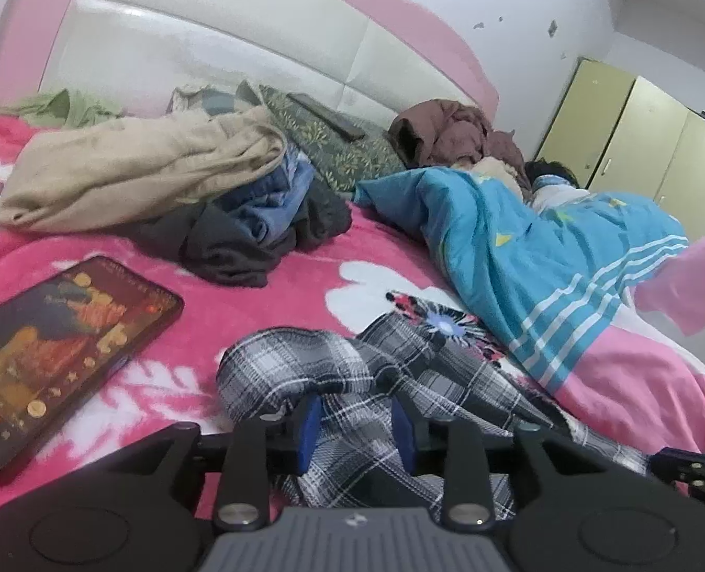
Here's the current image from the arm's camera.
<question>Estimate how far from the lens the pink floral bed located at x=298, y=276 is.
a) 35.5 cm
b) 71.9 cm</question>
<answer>a)</answer>
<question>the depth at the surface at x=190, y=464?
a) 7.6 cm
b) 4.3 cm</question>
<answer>a)</answer>
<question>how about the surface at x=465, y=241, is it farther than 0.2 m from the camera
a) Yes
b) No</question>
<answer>a)</answer>
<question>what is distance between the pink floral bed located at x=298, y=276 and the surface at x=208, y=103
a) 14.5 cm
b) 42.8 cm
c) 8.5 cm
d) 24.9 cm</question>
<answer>b)</answer>
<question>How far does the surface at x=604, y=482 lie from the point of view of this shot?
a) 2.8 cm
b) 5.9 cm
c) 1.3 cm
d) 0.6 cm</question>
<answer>b)</answer>
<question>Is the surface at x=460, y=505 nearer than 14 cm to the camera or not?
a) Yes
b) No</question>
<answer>a)</answer>
